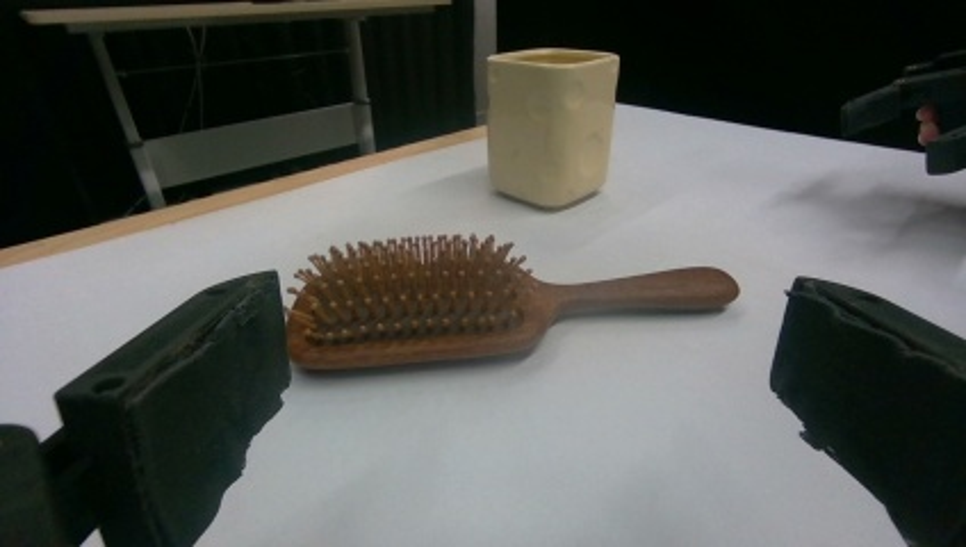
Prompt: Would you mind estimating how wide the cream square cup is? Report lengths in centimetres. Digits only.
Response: 9.7

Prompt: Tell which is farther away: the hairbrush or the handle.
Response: handle

